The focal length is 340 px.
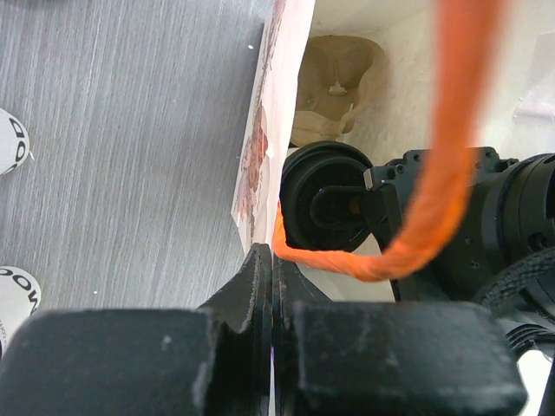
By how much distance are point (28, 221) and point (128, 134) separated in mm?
131

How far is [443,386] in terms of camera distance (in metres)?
0.03

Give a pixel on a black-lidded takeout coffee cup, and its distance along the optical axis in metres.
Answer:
(316, 195), 0.234 metres

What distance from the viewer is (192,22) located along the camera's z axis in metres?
0.34

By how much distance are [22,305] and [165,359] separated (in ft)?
1.16

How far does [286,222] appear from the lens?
0.23m

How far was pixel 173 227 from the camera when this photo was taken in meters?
0.37

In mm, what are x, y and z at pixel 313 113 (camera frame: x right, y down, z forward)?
(34, -94, 332)

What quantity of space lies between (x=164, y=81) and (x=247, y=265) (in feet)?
0.94

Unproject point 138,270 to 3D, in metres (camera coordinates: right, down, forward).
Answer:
(-0.151, 0.066, 0.366)

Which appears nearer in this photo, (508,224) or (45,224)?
(508,224)

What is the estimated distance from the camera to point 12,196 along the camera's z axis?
0.33 metres

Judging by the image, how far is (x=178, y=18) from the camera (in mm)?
331

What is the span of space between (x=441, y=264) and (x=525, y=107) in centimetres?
41.7

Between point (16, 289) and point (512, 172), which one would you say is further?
point (16, 289)

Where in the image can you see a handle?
(434, 191)

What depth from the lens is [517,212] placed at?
0.334ft

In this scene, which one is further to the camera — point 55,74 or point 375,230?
point 55,74

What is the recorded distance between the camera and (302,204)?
235 millimetres
